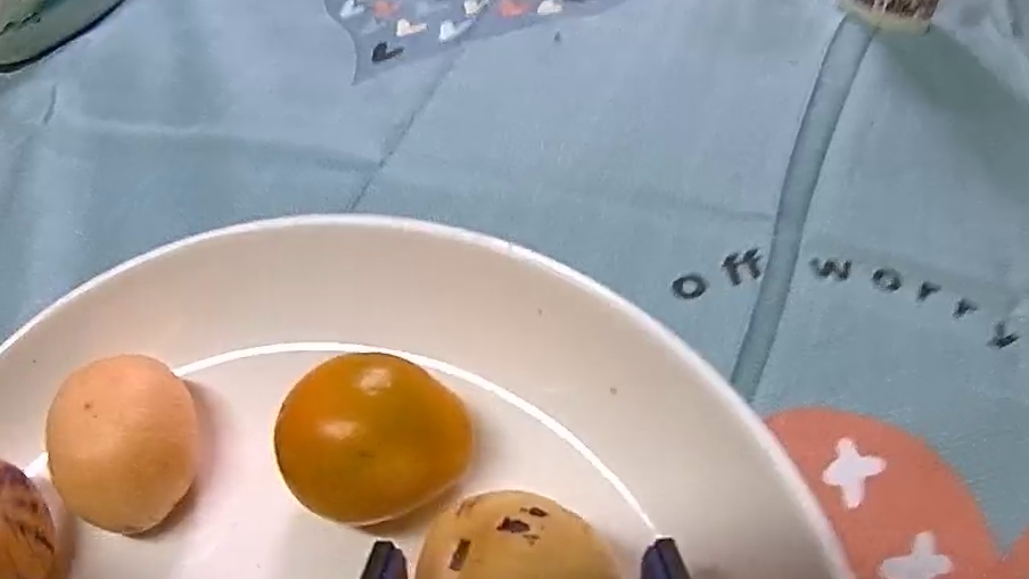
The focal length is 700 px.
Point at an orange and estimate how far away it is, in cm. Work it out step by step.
Pixel: (369, 433)
Edge pixels: (283, 479), (453, 394)
Apparent size = sqrt((453 - 283)**2 + (479 - 394)**2) = 190 px
Actual size ~ 4.1 cm
Depth = focal length * actual size / apparent size = 700 * 4.1 / 190 = 15.1 cm
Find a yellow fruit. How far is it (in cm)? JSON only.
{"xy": [123, 438], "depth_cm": 14.5}
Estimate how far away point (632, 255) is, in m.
0.207
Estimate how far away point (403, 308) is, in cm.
17.1
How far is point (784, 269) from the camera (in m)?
0.202
